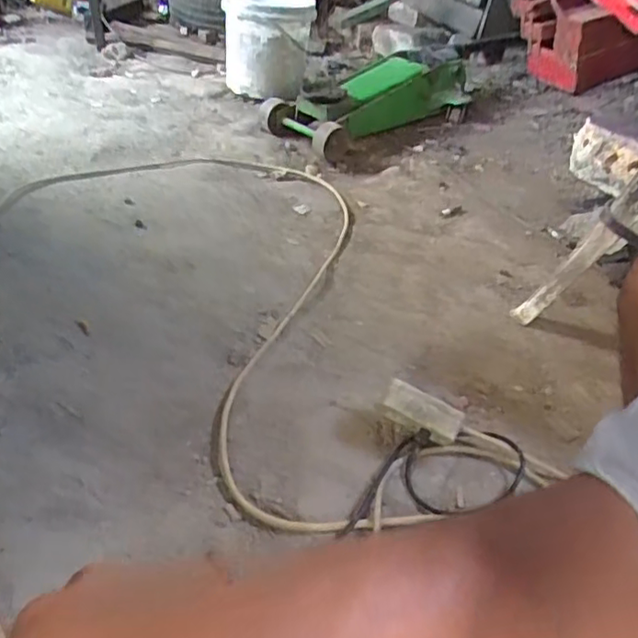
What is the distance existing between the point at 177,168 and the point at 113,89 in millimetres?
560

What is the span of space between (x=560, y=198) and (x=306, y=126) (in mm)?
650

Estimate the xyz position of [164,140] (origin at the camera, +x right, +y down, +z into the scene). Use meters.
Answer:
(-0.371, -0.428, 1.483)

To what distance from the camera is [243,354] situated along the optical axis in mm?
990

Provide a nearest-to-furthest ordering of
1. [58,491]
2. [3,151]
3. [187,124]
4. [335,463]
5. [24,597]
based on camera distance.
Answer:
1. [24,597]
2. [58,491]
3. [335,463]
4. [3,151]
5. [187,124]

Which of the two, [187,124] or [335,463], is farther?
[187,124]

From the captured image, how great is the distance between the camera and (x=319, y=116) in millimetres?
1582

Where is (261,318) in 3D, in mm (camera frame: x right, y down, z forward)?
(-96, -1, 1031)

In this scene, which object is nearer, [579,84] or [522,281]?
[522,281]

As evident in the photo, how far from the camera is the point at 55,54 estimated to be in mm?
1883

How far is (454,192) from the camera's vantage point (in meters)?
1.426

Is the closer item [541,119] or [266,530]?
[266,530]

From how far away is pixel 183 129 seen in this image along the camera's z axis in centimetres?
155.4

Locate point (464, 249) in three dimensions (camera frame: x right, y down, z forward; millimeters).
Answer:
(297, -142, 1262)

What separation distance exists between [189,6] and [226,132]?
1012 millimetres

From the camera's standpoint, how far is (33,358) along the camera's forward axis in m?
0.879

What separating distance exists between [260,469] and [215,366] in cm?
23.5

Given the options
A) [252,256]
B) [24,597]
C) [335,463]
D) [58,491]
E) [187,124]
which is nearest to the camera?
[24,597]

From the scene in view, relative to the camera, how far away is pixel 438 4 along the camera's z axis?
2.015m

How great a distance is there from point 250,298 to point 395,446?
0.377m

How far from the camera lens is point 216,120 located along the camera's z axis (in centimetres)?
164.3

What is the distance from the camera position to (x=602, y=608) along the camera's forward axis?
0.258 m

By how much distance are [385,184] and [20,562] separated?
1.091 m
